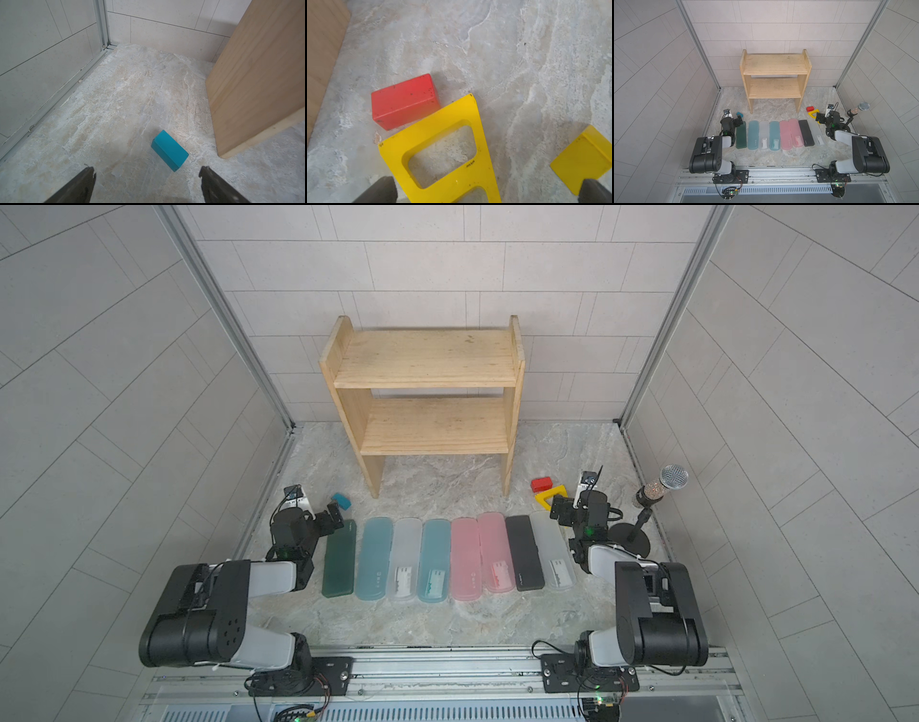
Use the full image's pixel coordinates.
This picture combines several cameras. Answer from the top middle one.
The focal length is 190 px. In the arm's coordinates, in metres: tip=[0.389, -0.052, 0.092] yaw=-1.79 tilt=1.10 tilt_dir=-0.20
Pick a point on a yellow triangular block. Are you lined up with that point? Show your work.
Yellow triangular block: pixel (446, 156)
Going straight down, the gripper lands at: (491, 202)
Error right in the image: about -0.043 m
Error up in the image: about 0.037 m
Image right, in the arm's axes = (cos(yaw), sin(yaw)) = (cos(-1.79), sin(-1.79)) = (-0.217, -0.976)
Image up, in the arm's axes = (-sin(yaw), cos(yaw)) = (0.976, -0.217)
Move = error right * image right + error up * image up = -0.043 * (-0.217, -0.976) + 0.037 * (0.976, -0.217) = (0.045, 0.034) m
Goal = tip + move = (0.389, -0.052) + (0.045, 0.034) = (0.434, -0.018) m
Length of the move = sqrt(0.045^2 + 0.034^2) = 0.056 m
Lined up (within 0.02 m)? 0.056 >= 0.02, so no
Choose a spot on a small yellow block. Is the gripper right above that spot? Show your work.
Small yellow block: pixel (584, 159)
Going straight down, the gripper lands at: (491, 202)
Error right in the image: about 0.076 m
Error up in the image: about 0.028 m
Image right, in the arm's axes = (cos(yaw), sin(yaw)) = (cos(-1.79), sin(-1.79)) = (-0.217, -0.976)
Image up, in the arm's axes = (-sin(yaw), cos(yaw)) = (0.976, -0.217)
Move = error right * image right + error up * image up = 0.076 * (-0.217, -0.976) + 0.028 * (0.976, -0.217) = (0.011, -0.080) m
Goal = tip + move = (0.389, -0.052) + (0.011, -0.080) = (0.400, -0.132) m
Length of the move = sqrt(0.011^2 + (-0.080)^2) = 0.081 m
Lined up (within 0.02 m)? 0.081 >= 0.02, so no
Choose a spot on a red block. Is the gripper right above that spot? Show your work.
Red block: pixel (403, 101)
Going straight down, the gripper lands at: (491, 202)
Error right in the image: about -0.081 m
Error up in the image: about 0.074 m
Image right, in the arm's axes = (cos(yaw), sin(yaw)) = (cos(-1.79), sin(-1.79)) = (-0.217, -0.976)
Image up, in the arm's axes = (-sin(yaw), cos(yaw)) = (0.976, -0.217)
Move = error right * image right + error up * image up = -0.081 * (-0.217, -0.976) + 0.074 * (0.976, -0.217) = (0.090, 0.063) m
Goal = tip + move = (0.389, -0.052) + (0.090, 0.063) = (0.479, 0.011) m
Length of the move = sqrt(0.090^2 + 0.063^2) = 0.110 m
Lined up (within 0.02 m)? 0.110 >= 0.02, so no
